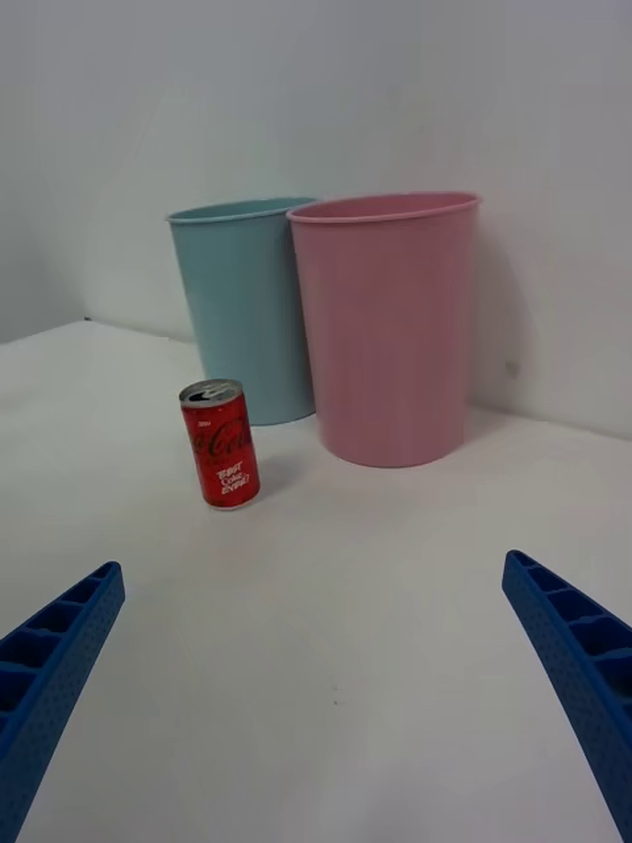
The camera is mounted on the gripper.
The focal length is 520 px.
Would the can go between two walls 8 centimetres apart? Answer yes or no.
Yes.
How long is the can from one end to the other? Don't use digits.
Eleven centimetres.
Find the distance between the can and the camera. Don't use digits.
Forty-one centimetres.
